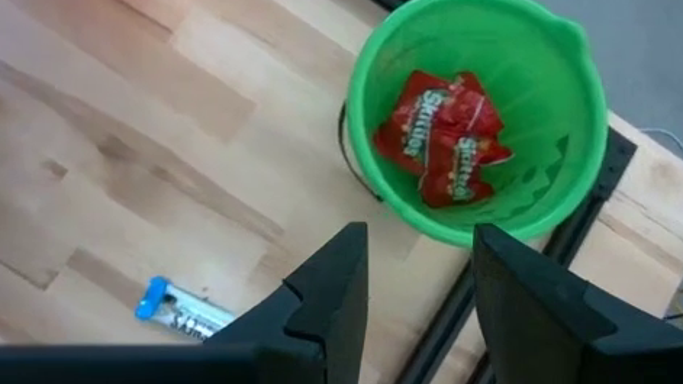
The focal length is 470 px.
Estimate the camera's range to the surface at [151, 173].
A) 41 cm B) 26 cm C) 17 cm
=> A)
Which of the two, the surface at [680, 145] or the green basket at [561, 71], is further from the camera?
A) the surface at [680, 145] B) the green basket at [561, 71]
=> A)
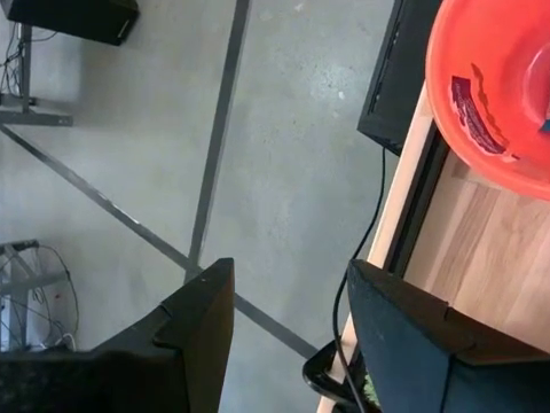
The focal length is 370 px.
Estimate the camera's range to the orange basket at [531, 138].
A) 30 cm B) 66 cm
=> A)
Which of the two, the surface at [37, 146] or the surface at [356, 153], is further from the camera?
A) the surface at [37, 146] B) the surface at [356, 153]
=> A)
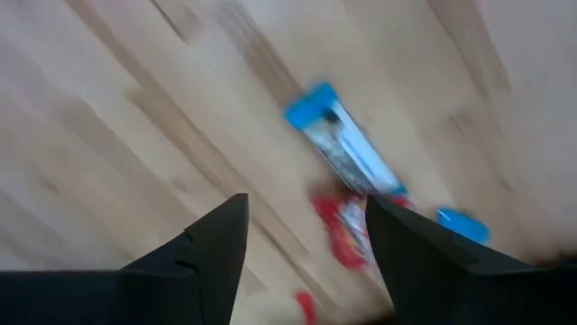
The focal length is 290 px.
Estimate the camera's range to the red candy at [347, 229].
A) 56 cm B) 21 cm C) 13 cm D) 34 cm
=> B)
Which of the two, the surface at [68, 247] or the surface at [362, 134], is further from the camera?
A) the surface at [362, 134] B) the surface at [68, 247]
=> B)
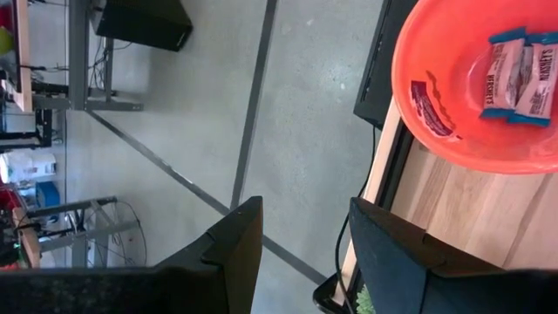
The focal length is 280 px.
Estimate the camera's range to the light blue-and-white wrapped candy bars at [520, 71].
A) 28 cm B) 9 cm C) 50 cm D) 15 cm
=> A)
Which of the two, the surface at [379, 134] or the round orange plastic basket at [436, 131], is further from the camera?
A) the round orange plastic basket at [436, 131] B) the surface at [379, 134]
=> B)
